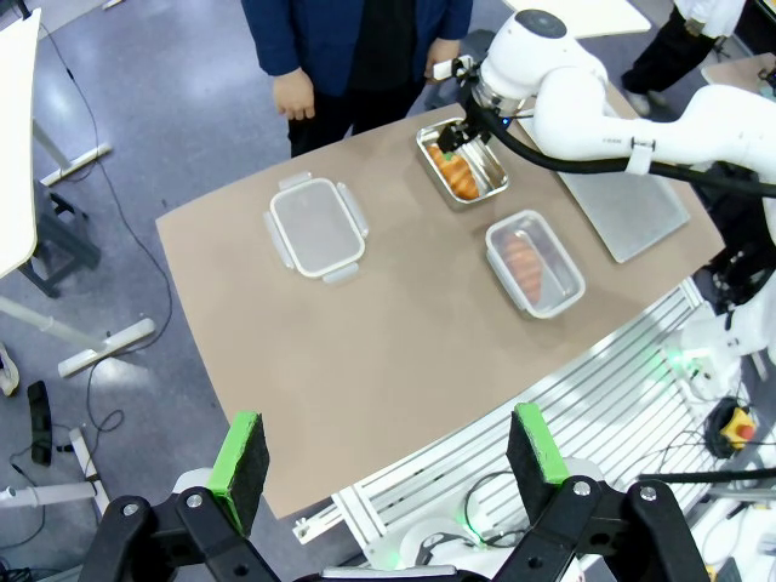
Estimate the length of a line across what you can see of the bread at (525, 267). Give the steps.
Actual size ~ 12.3 cm
Edge pixels: (506, 236), (540, 290)
Apparent size = sqrt((540 - 506)**2 + (290 - 236)**2) = 64 px
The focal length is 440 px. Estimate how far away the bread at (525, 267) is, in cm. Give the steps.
Distance = focal length * actual size / apparent size = 440 * 12.3 / 64 = 84.6 cm
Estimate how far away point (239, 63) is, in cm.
203.2
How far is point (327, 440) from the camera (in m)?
0.683
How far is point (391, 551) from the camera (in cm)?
74.7
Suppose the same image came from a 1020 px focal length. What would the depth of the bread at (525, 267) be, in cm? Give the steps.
Distance = focal length * actual size / apparent size = 1020 * 12.3 / 64 = 196.0 cm
